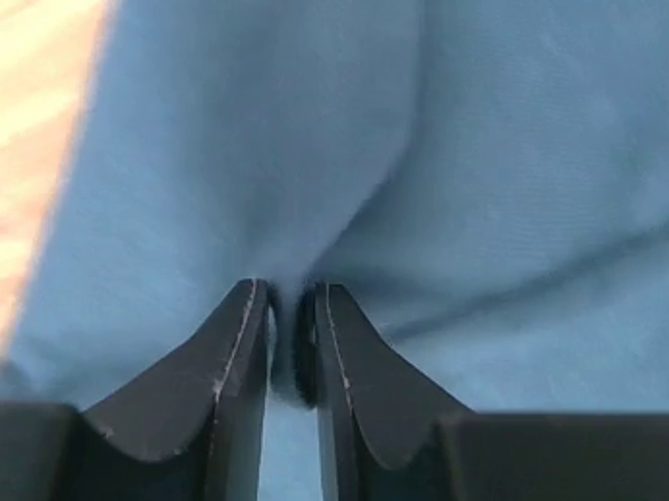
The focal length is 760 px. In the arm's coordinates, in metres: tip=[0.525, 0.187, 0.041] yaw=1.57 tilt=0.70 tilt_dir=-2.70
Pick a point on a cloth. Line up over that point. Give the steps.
Cloth: pixel (445, 58)
Where the gripper would land: (301, 290)
Gap right in the picture ≈ 0.028 m
Gap up in the picture ≈ 0.048 m
Picture right, in the arm's axes = (cos(yaw), sin(yaw)) = (cos(1.57), sin(1.57)) = (0.001, 1.000)
Picture up, in the arm's axes = (-sin(yaw), cos(yaw)) = (-1.000, 0.001)
Move = gap right × picture right + gap up × picture up = 0.028 × (0.001, 1.000) + 0.048 × (-1.000, 0.001) = (-0.048, 0.028) m
New position = tip + move = (0.525, 0.187) + (-0.048, 0.028) = (0.477, 0.215) m
Distance to move = √((-0.048)² + 0.028²) = 0.056 m
Lined up before moving (within 0.02 m)? 0.056 ≥ 0.02, so no
